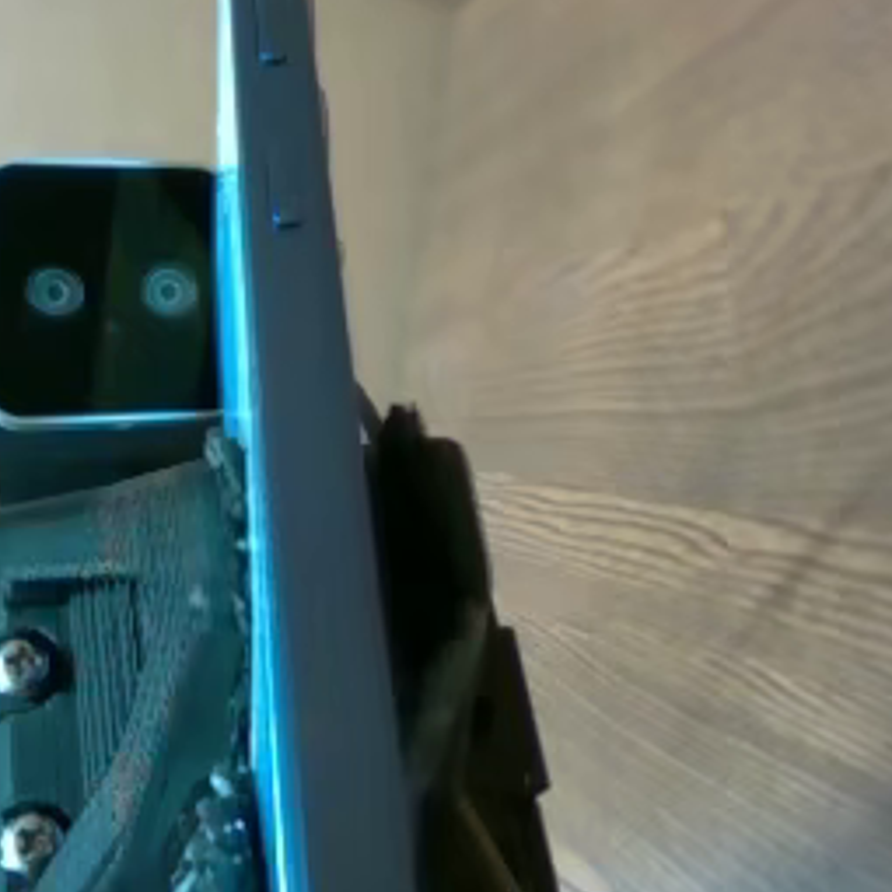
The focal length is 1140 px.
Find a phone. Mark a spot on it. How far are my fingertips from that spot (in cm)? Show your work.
Where the fingertips would meet: pixel (379, 842), depth ≈ 9.5 cm
Phone: pixel (92, 232), depth ≈ 18.4 cm
Forward = object depth - fingertip depth = 18.4 - 9.5 = 8.9 cm
Right of the fingertips ≈ -4.7 cm
Down from the fingertips ≈ -6.6 cm
Total distance = √(forward² + right² + down²) = √(8.9² + (-4.7)² + (-6.6)²) = 12.0 cm
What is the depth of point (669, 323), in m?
0.473
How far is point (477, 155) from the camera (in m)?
0.743
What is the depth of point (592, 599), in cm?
50.0
